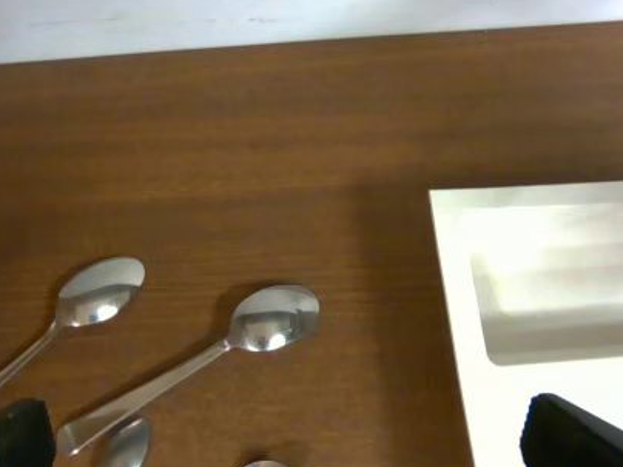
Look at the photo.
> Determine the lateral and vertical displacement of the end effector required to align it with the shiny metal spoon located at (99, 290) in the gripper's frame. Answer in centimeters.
To line the gripper up with the shiny metal spoon located at (99, 290) in its own frame, it should move 13.1 cm to the left and 10.5 cm down.
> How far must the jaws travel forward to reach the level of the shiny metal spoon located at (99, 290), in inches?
The forward offset of the shiny metal spoon located at (99, 290) from the gripper's fingertips along the approach axis is 8.8 in.
